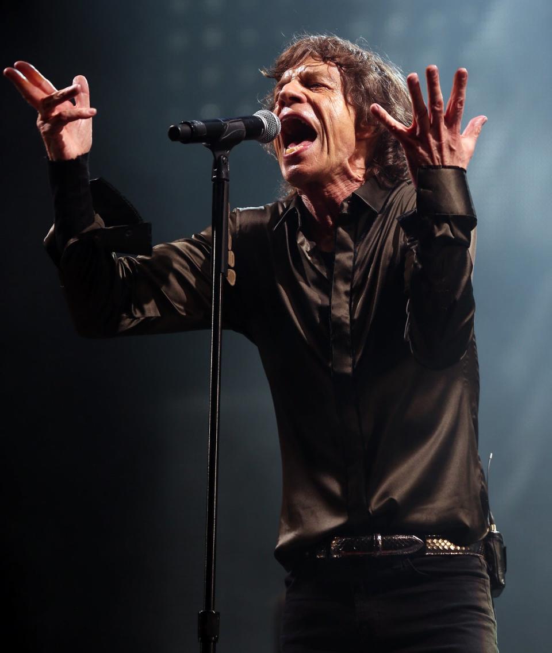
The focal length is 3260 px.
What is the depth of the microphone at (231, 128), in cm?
519.9
